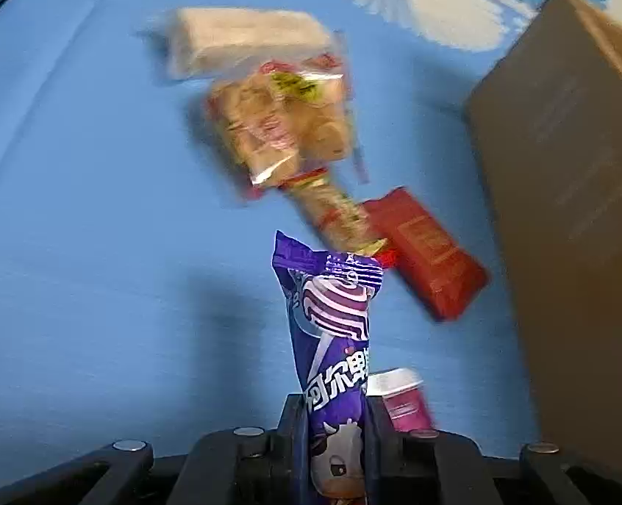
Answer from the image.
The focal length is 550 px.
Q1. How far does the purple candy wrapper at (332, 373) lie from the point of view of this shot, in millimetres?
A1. It's about 142 mm away.

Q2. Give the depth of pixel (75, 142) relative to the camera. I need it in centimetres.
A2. I'd estimate 24.8 cm.

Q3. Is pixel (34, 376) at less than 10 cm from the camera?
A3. no

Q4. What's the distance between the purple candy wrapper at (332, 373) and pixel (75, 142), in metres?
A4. Approximately 0.184 m.

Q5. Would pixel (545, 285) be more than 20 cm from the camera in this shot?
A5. yes

